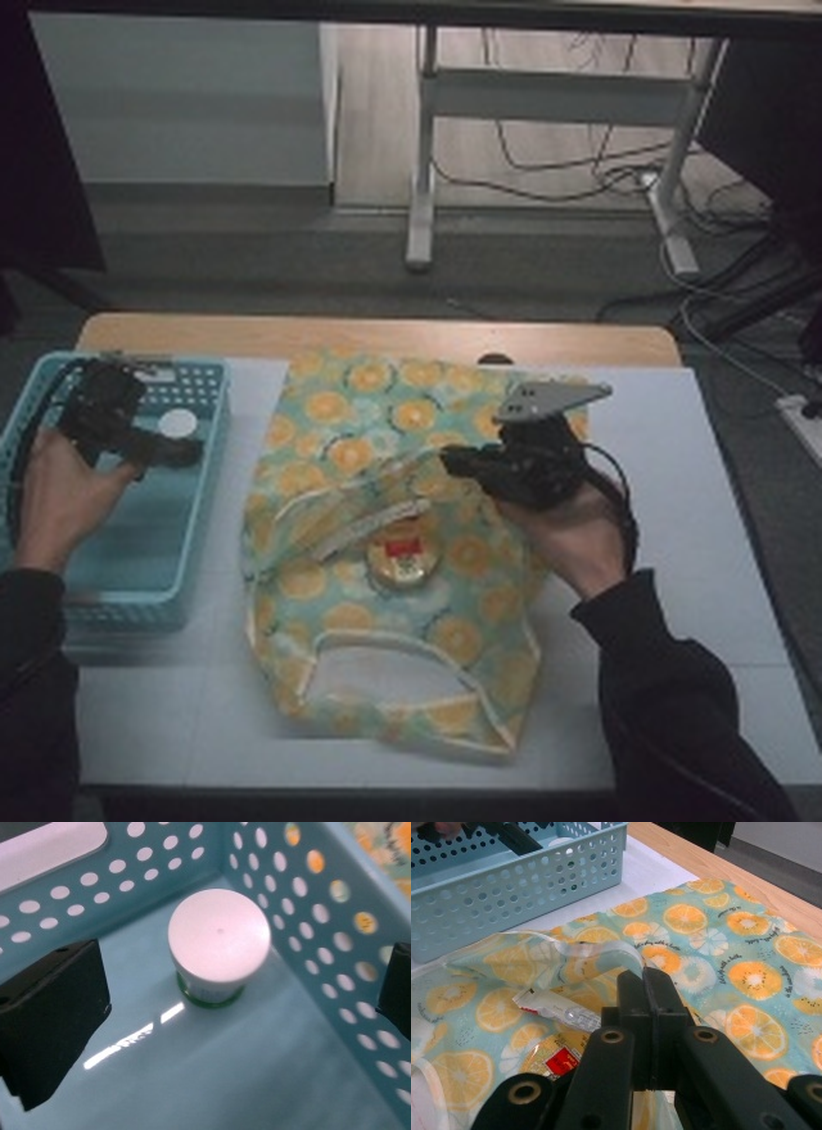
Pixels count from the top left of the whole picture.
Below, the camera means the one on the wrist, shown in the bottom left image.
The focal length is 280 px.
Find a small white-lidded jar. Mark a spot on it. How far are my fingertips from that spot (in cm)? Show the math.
Where the fingertips would meet: at (236, 964), depth ≈ 10.8 cm
Small white-lidded jar: at (218, 943), depth ≈ 10.8 cm
Ahead = object depth - fingertip depth = 10.8 - 10.8 = 0.0 cm
Right of the fingertips ≈ -0.7 cm
Down from the fingertips ≈ -0.8 cm
Distance = sqrt(ahead^2 + right^2 + down^2) = sqrt(0.0^2 + (-0.7)^2 + (-0.8)^2) = 1.1 cm
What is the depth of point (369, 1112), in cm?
14.5
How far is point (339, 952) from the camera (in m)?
0.120
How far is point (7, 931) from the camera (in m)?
0.134
